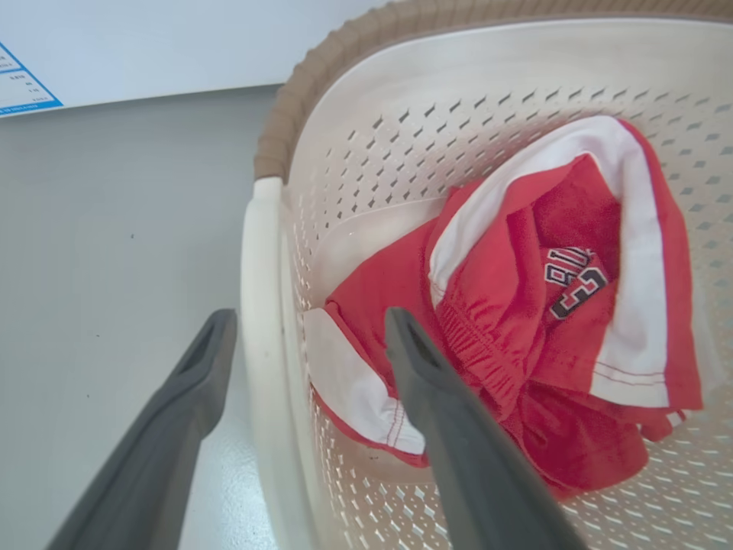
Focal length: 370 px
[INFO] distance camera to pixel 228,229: 25.0 centimeters.
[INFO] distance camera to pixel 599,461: 21.2 centimeters.
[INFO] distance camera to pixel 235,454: 22.4 centimeters.
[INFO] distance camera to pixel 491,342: 19.1 centimeters.
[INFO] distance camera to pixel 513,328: 19.1 centimeters.
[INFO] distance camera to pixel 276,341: 10.3 centimeters.
